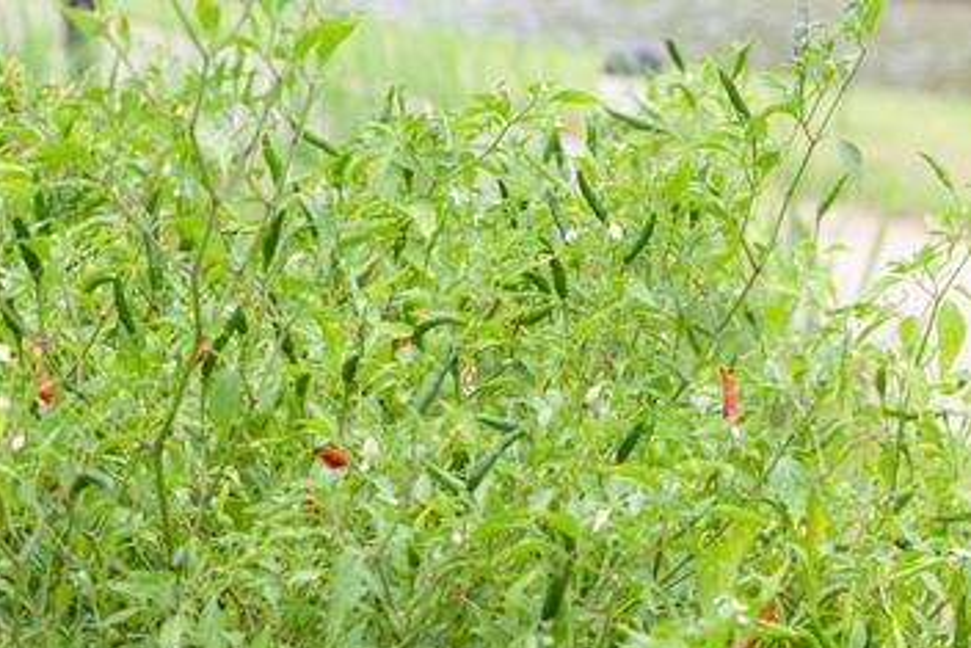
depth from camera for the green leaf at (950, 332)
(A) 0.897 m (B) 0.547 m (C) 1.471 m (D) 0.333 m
(C) 1.471 m

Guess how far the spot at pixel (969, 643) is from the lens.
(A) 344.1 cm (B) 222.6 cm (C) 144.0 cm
(C) 144.0 cm

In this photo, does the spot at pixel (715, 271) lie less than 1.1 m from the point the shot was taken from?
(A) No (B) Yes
(A) No

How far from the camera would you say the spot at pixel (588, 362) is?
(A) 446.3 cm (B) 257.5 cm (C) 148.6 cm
(C) 148.6 cm

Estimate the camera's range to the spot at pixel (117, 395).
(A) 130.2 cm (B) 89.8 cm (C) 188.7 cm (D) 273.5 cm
(A) 130.2 cm

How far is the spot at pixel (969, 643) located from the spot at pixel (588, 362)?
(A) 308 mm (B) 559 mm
(A) 308 mm

